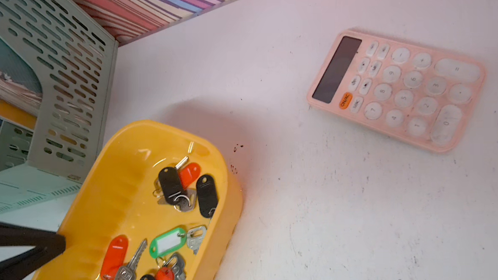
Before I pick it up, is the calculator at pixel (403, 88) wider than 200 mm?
No
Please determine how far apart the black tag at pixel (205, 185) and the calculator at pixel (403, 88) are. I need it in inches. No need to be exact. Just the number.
9
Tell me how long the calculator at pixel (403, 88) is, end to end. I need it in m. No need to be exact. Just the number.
0.14
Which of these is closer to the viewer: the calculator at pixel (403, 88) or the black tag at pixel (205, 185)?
calculator
